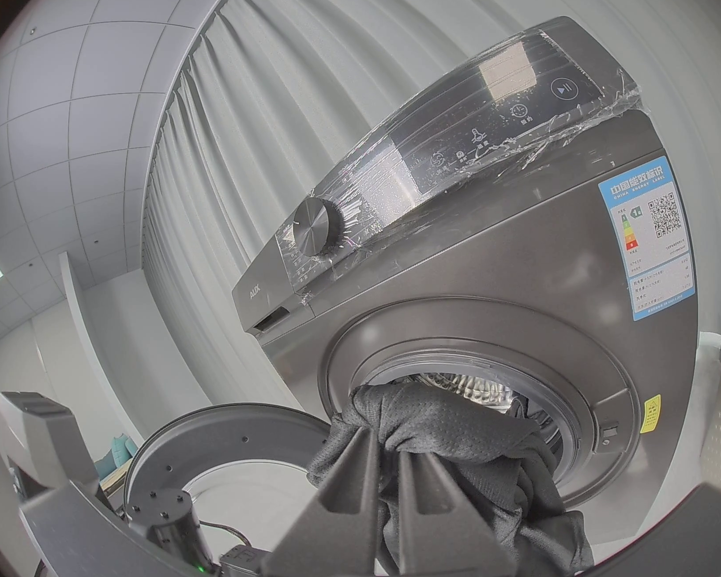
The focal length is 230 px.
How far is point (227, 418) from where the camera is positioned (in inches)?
11.29

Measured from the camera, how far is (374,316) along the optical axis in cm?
25.3

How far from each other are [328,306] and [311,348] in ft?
0.316

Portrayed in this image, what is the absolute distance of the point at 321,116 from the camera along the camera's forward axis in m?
0.749

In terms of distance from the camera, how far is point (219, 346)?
1.927 m

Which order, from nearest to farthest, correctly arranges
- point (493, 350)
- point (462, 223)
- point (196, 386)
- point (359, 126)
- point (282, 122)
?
point (462, 223)
point (493, 350)
point (359, 126)
point (282, 122)
point (196, 386)

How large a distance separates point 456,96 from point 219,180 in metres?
1.464

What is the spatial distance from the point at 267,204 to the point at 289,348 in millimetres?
888

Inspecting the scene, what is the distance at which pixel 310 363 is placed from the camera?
13.81 inches

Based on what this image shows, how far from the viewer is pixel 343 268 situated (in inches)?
9.42

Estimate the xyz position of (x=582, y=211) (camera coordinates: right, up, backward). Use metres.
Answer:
(0.152, 0.057, -0.112)

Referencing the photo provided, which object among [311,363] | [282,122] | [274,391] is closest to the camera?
[311,363]

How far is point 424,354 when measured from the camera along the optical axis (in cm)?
23.4

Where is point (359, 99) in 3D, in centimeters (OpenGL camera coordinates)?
(-2.0, 69.6, -71.1)

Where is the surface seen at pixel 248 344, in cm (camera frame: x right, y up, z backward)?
(-82.7, -39.7, -156.8)

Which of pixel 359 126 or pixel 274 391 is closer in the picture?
pixel 359 126

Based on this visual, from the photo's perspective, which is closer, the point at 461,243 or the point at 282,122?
the point at 461,243

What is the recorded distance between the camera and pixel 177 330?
2762 millimetres

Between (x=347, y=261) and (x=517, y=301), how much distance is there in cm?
16.1

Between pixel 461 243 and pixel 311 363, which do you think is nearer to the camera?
pixel 461 243

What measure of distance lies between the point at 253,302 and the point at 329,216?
0.760ft

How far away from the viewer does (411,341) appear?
0.242 meters

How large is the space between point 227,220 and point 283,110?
69.0cm
